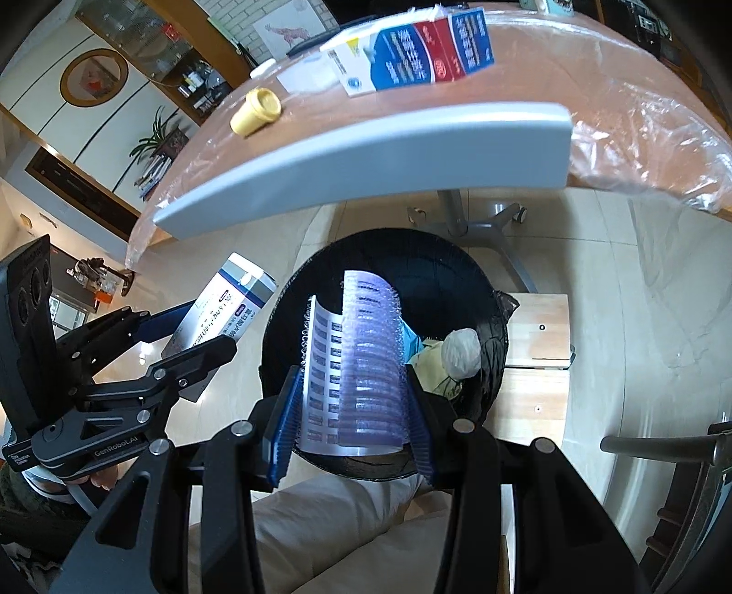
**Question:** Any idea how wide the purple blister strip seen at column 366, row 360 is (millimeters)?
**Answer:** 44 millimeters.

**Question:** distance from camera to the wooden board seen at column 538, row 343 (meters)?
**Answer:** 0.366 meters.

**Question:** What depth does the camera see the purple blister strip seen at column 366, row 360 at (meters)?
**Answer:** 0.110 meters.

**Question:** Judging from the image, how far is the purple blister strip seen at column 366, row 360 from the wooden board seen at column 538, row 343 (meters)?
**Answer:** 0.383 meters.

